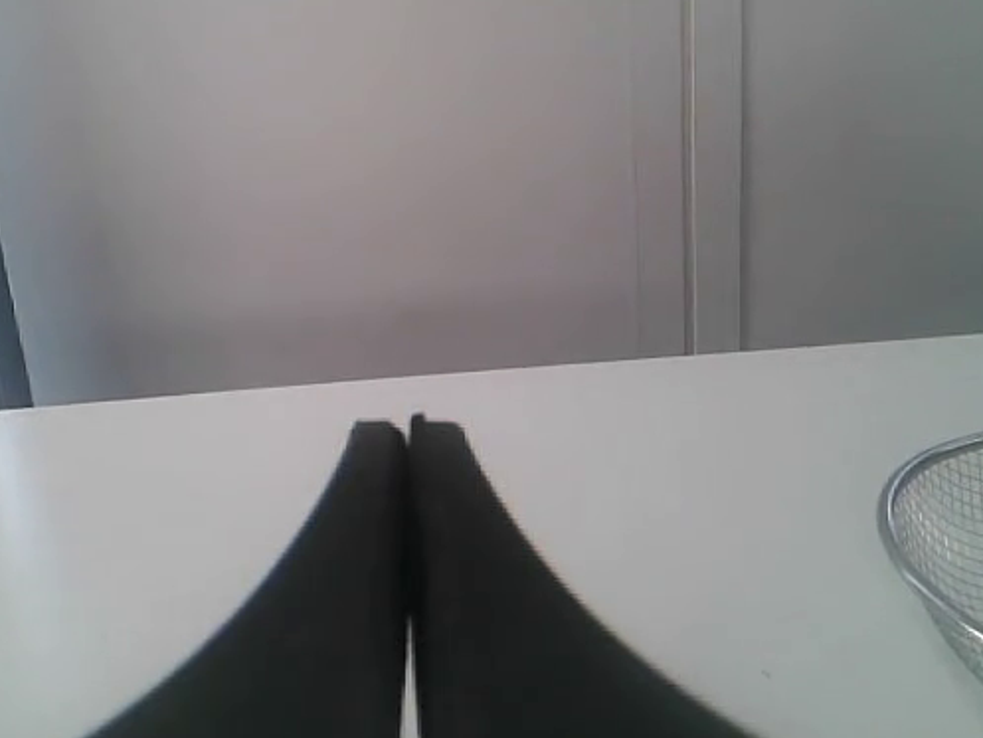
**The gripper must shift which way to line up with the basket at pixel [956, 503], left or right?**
Right.

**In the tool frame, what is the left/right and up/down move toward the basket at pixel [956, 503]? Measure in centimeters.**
Right by 25.7 cm, then down by 20.3 cm.

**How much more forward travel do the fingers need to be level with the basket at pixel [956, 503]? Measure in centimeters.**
Roughly 27.8 cm.

